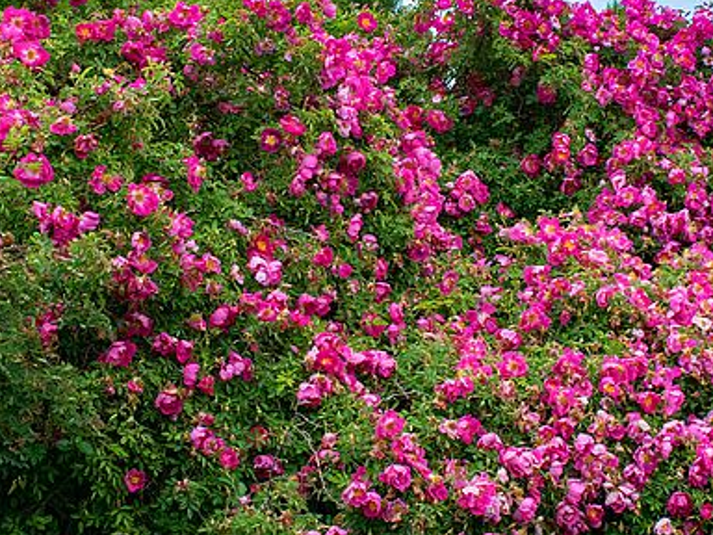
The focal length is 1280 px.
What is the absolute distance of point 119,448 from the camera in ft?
12.0

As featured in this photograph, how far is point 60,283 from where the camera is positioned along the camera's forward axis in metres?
3.61

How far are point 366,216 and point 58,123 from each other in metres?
1.47

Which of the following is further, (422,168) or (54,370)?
(422,168)

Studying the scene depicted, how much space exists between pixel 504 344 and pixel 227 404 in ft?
3.92

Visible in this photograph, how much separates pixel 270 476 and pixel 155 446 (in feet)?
1.32

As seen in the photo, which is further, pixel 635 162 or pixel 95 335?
pixel 635 162

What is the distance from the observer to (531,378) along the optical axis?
4390mm

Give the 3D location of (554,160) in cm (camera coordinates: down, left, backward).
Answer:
(-48, -89, -576)

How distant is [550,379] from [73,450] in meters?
1.59

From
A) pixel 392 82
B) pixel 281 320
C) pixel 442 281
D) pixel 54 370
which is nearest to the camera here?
pixel 54 370

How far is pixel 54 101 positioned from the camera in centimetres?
408

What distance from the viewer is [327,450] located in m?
4.01

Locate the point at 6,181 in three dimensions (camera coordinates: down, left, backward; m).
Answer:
(-0.26, 1.03, -3.78)

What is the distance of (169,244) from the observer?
153 inches

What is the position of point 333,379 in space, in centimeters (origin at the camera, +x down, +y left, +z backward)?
(37, 8, -420)

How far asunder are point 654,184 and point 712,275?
68 cm

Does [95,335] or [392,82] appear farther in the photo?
[392,82]

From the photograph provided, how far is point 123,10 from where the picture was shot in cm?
489

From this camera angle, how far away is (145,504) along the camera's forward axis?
3834mm

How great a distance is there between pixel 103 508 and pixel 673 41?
12.0ft

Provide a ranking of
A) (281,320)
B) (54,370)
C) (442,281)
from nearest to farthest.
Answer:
(54,370) < (281,320) < (442,281)

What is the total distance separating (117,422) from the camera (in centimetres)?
378
